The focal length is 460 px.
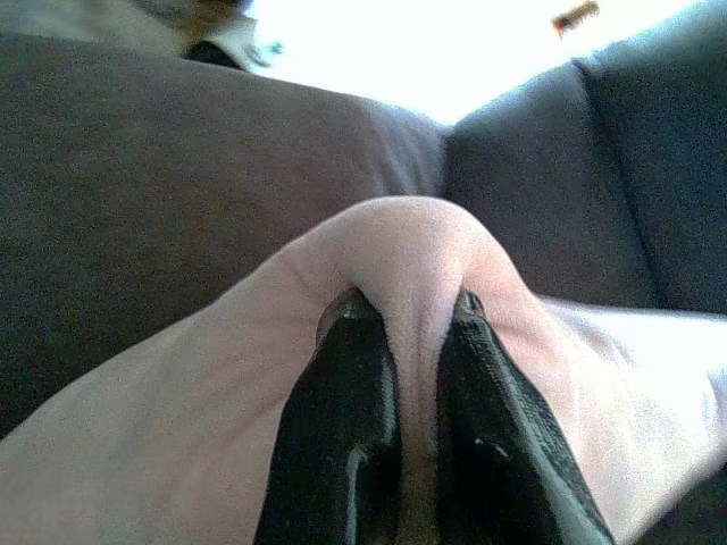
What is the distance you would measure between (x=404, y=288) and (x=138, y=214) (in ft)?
0.741

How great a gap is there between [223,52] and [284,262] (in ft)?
2.834

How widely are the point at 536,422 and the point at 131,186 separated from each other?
254mm

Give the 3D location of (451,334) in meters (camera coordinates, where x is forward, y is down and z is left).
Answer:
(0.070, 0.009, -0.013)

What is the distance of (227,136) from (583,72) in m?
0.448

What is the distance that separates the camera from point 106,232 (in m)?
0.239

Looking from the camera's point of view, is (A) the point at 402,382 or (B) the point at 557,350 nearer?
(A) the point at 402,382

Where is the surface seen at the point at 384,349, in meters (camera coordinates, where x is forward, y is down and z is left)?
(0.068, 0.011, -0.002)

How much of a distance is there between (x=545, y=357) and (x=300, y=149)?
0.965 ft

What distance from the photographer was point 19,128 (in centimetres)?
21.8

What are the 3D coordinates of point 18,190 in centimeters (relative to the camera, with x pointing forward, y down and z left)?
(21.3, -4.0, 16.5)

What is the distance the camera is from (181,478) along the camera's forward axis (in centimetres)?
9.8

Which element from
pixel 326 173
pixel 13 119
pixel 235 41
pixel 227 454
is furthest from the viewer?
pixel 235 41

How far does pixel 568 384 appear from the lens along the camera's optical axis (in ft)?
0.364

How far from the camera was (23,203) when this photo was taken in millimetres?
213

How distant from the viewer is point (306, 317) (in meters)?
0.106

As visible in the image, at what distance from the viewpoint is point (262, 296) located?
0.372 feet

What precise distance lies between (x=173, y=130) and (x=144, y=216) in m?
0.060

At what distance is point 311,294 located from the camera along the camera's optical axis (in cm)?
10.3

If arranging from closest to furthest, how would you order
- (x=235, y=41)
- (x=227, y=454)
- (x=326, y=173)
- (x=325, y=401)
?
(x=325, y=401)
(x=227, y=454)
(x=326, y=173)
(x=235, y=41)

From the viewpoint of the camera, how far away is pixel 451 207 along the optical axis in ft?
0.310

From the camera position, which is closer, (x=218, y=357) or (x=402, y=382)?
(x=402, y=382)
